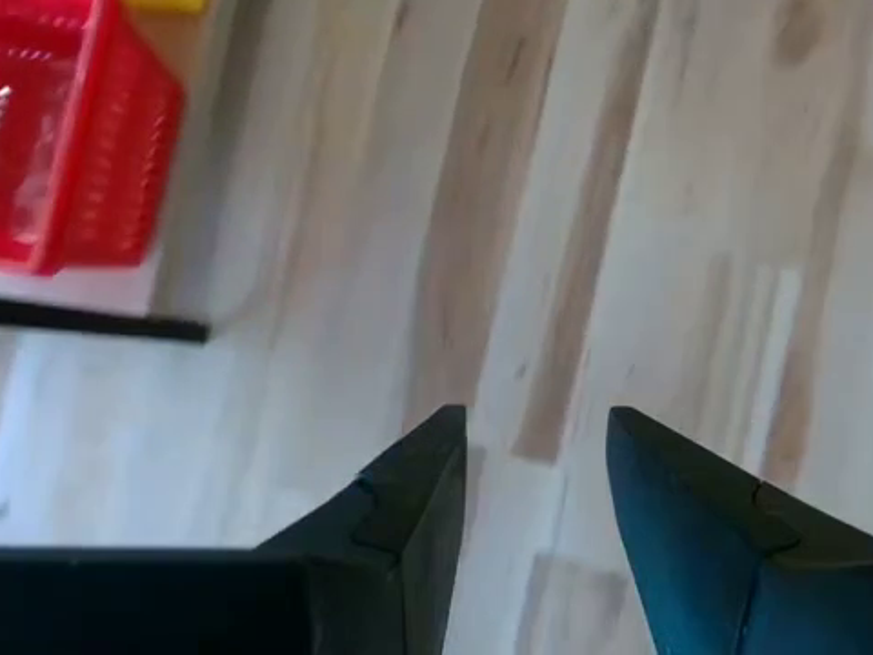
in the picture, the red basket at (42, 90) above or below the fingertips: Above
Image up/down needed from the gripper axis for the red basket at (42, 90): Up
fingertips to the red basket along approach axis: 231mm
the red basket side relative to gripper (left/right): Left
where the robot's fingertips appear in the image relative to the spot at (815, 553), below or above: Above
